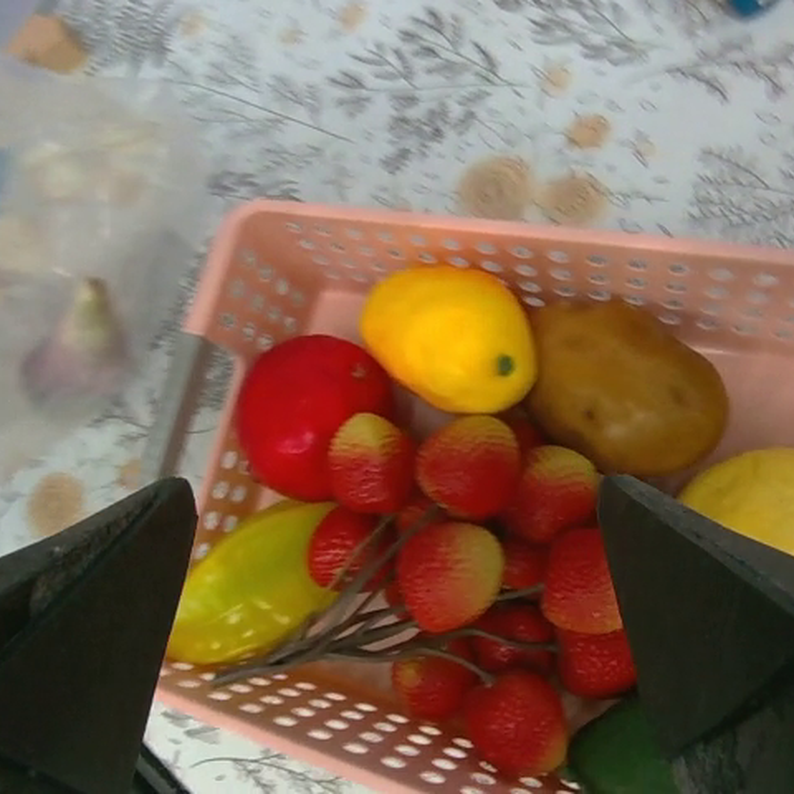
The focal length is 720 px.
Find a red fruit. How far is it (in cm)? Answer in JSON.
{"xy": [467, 455], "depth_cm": 24.9}
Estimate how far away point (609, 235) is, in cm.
26.2
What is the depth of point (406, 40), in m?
0.41
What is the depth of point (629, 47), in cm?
36.9
